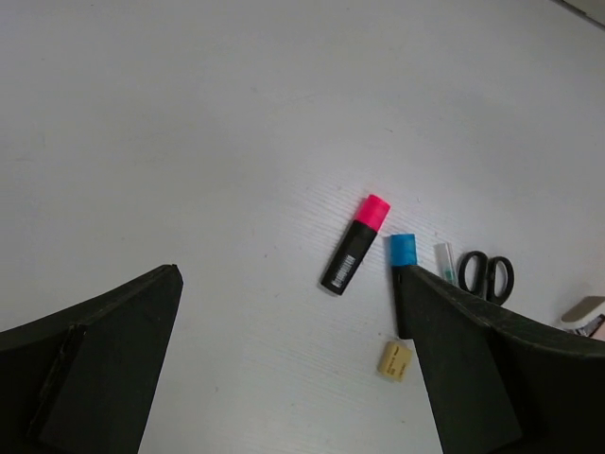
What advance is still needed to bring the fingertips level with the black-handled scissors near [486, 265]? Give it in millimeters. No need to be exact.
approximately 138 millimetres

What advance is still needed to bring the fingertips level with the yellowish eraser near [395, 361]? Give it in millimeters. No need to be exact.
approximately 45 millimetres

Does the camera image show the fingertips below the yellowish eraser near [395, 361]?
no

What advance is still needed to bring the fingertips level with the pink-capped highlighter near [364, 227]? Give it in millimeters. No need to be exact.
approximately 150 millimetres

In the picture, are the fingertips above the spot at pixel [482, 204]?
no

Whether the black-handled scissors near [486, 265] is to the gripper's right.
yes

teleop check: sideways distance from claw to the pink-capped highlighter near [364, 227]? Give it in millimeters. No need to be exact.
right: 64 millimetres

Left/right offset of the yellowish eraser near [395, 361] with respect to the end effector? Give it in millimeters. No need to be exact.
right: 93 millimetres

